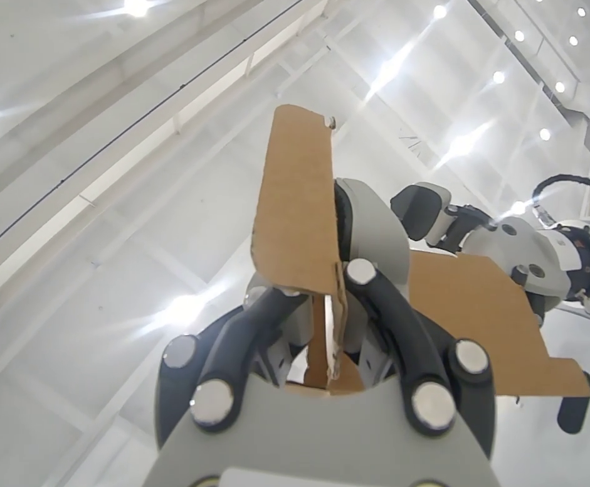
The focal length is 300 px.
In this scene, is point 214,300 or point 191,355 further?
point 214,300

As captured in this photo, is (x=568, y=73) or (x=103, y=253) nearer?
(x=103, y=253)

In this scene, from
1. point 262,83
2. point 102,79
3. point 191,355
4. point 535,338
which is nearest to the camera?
point 191,355

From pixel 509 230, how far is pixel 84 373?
453.5cm

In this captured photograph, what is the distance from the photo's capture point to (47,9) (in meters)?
3.014

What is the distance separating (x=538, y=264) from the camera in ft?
0.694

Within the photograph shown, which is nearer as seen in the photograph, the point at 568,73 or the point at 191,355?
the point at 191,355

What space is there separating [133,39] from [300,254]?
4.499 m

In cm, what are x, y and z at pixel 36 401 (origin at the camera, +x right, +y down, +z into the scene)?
(-284.2, 175.4, 353.5)

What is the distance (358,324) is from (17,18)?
4.849m

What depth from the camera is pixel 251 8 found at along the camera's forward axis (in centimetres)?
398.9

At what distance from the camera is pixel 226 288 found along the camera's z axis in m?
3.968

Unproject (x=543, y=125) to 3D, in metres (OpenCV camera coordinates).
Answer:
(4.223, -1.957, 4.406)

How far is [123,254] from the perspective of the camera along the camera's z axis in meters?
3.824

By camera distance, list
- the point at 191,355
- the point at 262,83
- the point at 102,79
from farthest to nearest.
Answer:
the point at 262,83 > the point at 102,79 > the point at 191,355

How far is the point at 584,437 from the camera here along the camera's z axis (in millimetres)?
286

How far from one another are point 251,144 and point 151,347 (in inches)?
111.81

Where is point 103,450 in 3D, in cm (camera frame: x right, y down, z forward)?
(-215.8, 234.2, 369.4)

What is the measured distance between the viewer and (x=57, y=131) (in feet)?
11.071

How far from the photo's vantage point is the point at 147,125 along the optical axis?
346.5 centimetres

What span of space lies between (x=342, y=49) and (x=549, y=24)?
163.58 inches

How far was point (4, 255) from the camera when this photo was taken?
3052 mm

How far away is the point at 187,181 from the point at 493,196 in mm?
4378
